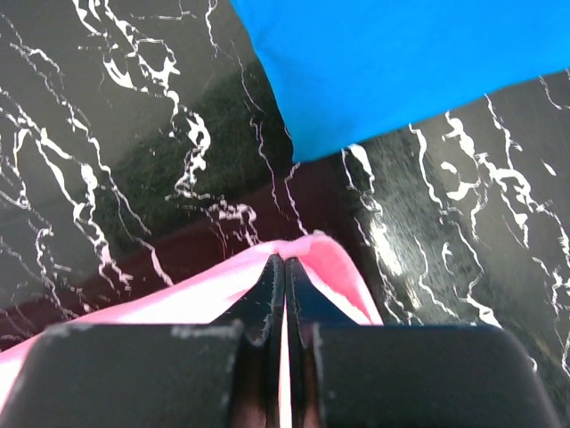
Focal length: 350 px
Tell me which of point (195, 74) and point (488, 63) is more distant from the lens. Point (195, 74) is the farther one.
How far back from the lens is the bright blue t-shirt located at (427, 62)? Roughly 8.2 in from the viewpoint.
Which lies at the greater depth: point (554, 54) or point (537, 127)? The more distant is point (537, 127).
